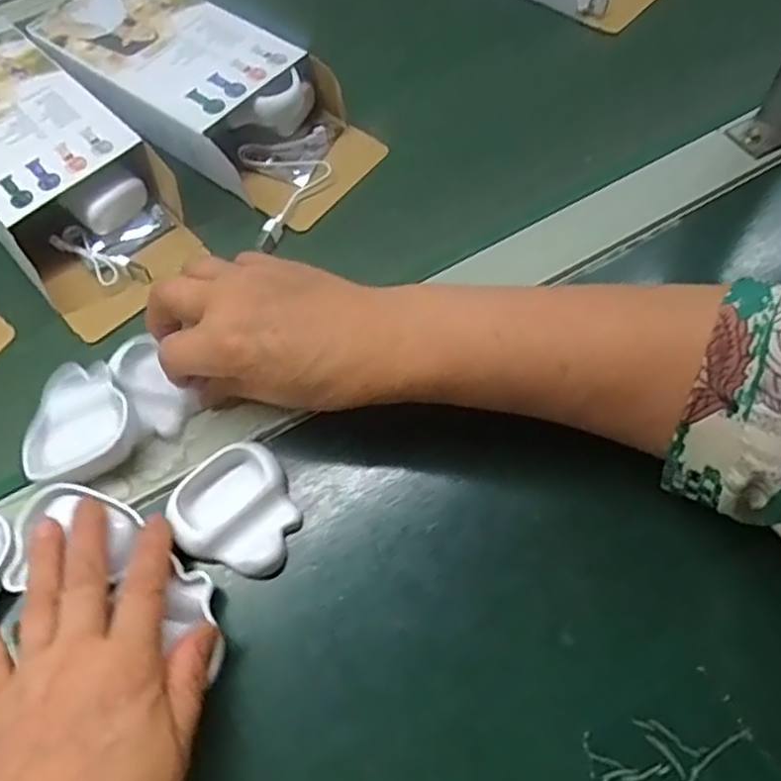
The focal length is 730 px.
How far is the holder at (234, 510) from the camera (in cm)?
35.9
